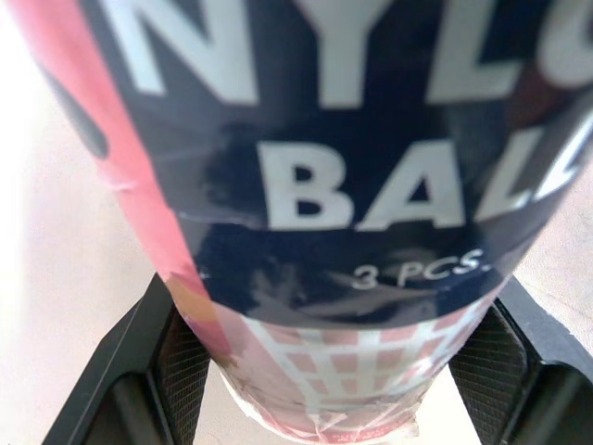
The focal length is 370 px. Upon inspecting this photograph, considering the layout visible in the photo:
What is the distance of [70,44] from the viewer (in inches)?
1.51

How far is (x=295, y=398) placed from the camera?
6.5 centimetres

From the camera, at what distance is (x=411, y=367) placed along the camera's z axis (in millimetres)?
61

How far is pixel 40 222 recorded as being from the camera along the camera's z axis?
134 mm

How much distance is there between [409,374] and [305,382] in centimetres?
1.8

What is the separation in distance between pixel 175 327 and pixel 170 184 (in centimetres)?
3.0

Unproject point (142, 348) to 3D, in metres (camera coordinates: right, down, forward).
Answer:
(-0.026, 0.021, 0.060)

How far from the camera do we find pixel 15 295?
0.130 meters

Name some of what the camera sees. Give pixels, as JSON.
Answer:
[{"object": "tube", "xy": [370, 186]}]

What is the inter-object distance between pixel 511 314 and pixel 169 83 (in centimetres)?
6.4

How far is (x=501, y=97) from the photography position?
1.47 inches

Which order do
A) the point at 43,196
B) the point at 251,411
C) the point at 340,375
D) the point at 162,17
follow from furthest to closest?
the point at 43,196
the point at 251,411
the point at 340,375
the point at 162,17

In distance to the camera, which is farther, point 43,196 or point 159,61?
point 43,196

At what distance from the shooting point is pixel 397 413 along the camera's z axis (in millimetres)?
76

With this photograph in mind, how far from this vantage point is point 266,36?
0.034 meters

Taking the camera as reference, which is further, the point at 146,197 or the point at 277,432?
the point at 277,432

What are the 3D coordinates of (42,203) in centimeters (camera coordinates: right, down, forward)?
(-9.5, -0.7, 13.5)

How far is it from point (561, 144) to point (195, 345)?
0.068 m
